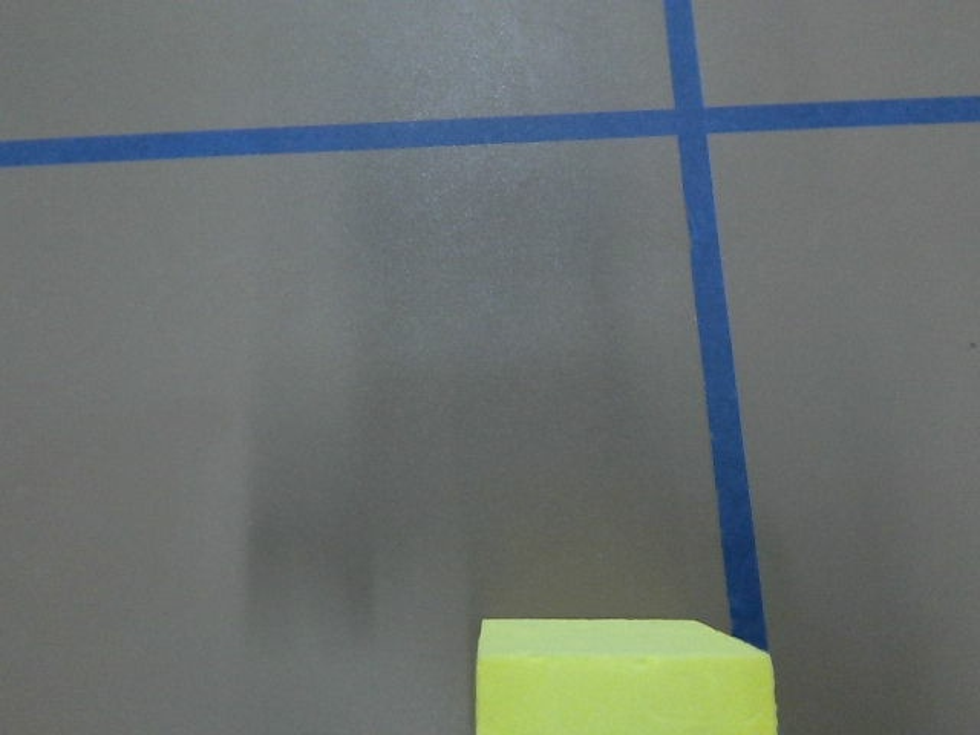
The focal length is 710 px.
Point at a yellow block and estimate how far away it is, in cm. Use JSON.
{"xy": [553, 677], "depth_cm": 14.5}
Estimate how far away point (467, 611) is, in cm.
20.9
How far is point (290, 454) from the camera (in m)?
0.220
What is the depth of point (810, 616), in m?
0.208
